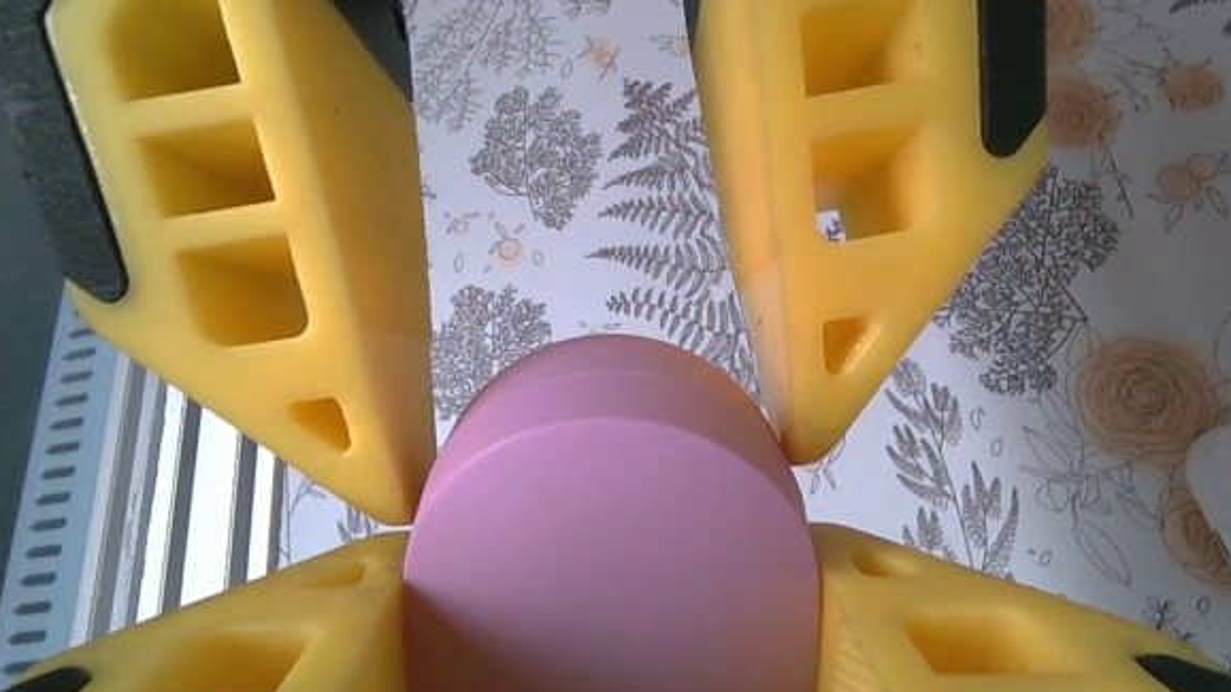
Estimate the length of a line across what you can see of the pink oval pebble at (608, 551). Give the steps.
Real size ≈ 3.6 cm
Endpoints: (409, 551), (812, 551)
Size in the image = 812 - 409 = 403 px
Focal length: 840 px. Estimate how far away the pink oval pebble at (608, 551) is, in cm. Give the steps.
Distance = focal length · real size / size in the image = 840 · 3.6 / 403 = 7.5 cm
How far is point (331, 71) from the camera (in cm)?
8.6
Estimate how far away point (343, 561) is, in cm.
8.3
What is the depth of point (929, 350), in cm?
28.1
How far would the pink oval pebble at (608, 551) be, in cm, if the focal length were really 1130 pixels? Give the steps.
Distance = focal length · real size / size in the image = 1130 · 3.6 / 403 = 10.1 cm
